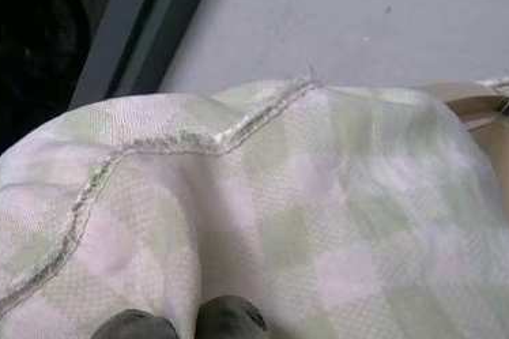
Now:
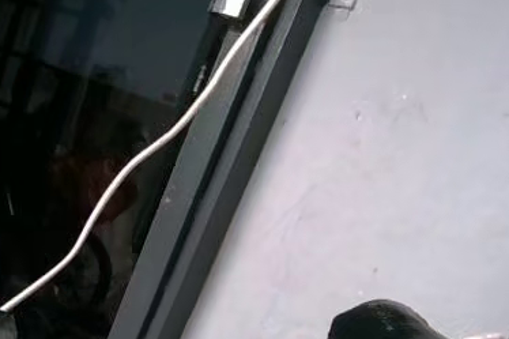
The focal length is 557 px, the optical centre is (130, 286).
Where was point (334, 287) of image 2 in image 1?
[337, 31]
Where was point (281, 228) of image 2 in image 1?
out of view
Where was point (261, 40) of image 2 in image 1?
out of view
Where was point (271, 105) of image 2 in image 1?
out of view
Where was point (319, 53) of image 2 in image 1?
out of view
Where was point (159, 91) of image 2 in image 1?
out of view
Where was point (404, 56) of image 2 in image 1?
out of view
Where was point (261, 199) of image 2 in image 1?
out of view
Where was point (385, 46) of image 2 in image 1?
out of view
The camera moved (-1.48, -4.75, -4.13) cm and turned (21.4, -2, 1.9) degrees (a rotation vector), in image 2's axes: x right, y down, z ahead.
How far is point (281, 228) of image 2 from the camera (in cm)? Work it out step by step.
Same point in image 1: out of view, so can't triangulate
Depth: about 71.6 cm
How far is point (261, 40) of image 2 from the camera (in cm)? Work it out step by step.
Same point in image 1: out of view, so can't triangulate
Depth: about 67.3 cm
